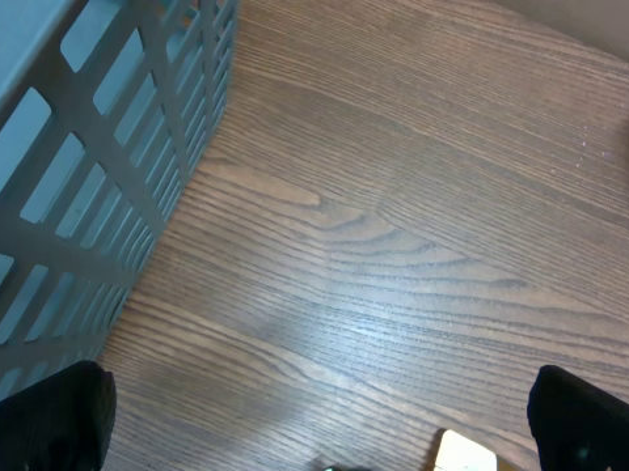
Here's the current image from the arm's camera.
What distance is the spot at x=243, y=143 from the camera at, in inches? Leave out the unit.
13.6
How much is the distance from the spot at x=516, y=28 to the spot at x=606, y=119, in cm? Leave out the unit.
12.2
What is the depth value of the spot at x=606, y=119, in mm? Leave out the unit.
402
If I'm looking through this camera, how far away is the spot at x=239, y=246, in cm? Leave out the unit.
32.8
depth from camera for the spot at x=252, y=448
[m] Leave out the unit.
0.299
